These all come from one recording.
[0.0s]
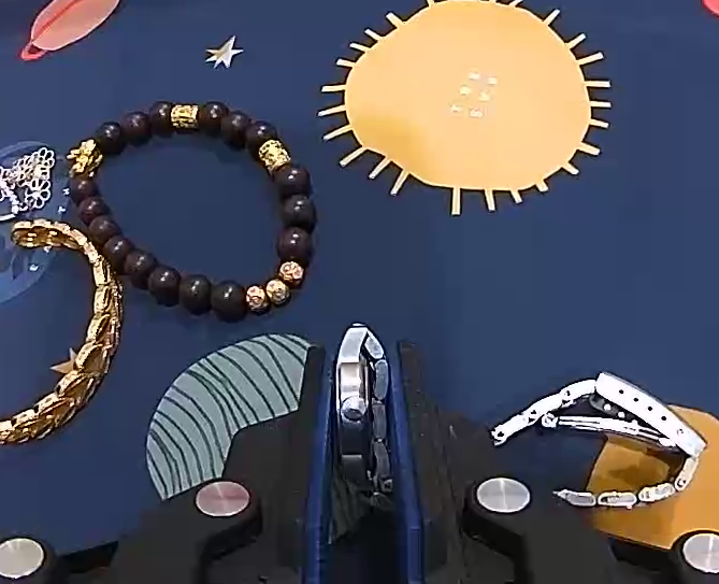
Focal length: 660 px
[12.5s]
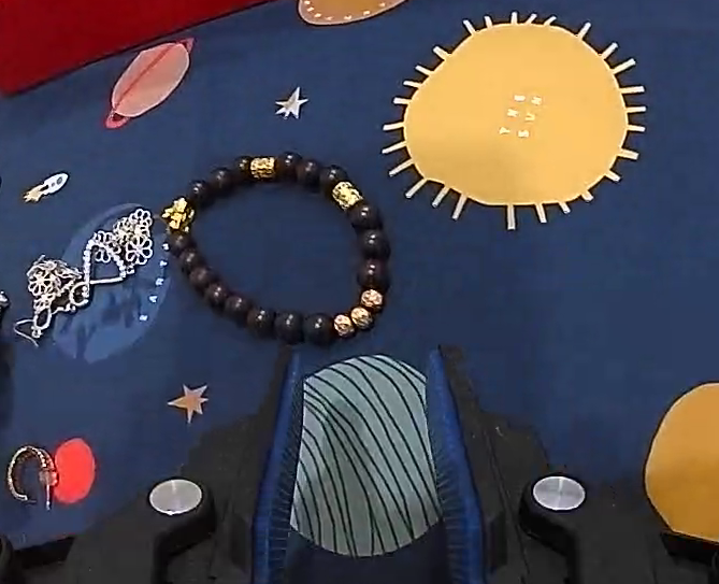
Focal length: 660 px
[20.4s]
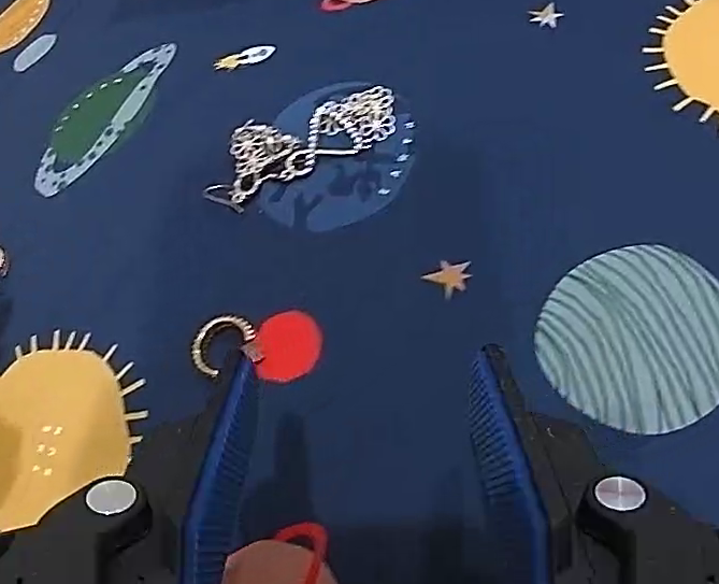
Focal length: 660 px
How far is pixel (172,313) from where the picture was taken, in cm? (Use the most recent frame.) about 18.4cm
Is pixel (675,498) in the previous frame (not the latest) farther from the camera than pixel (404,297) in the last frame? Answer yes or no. no
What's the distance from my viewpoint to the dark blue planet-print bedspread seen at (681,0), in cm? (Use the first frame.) about 16.1cm
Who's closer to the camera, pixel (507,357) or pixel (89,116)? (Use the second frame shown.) pixel (507,357)
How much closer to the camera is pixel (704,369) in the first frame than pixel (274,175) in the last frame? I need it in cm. 7.6cm
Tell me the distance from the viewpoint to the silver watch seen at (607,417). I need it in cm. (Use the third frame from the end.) about 11.7cm
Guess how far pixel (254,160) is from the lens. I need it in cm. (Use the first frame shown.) about 16.0cm
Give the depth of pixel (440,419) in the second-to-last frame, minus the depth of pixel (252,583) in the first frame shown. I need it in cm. 3.5cm
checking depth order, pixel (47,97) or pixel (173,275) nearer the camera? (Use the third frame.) pixel (173,275)
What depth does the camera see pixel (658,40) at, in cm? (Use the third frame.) about 17.8cm
